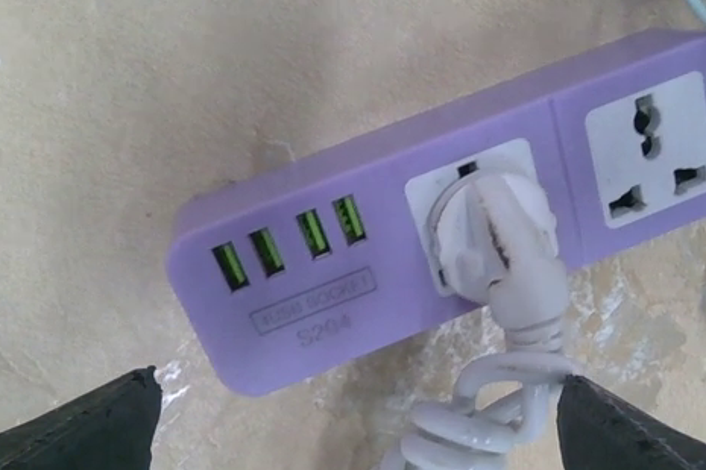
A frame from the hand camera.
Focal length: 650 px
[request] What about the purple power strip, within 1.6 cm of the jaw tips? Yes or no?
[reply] No
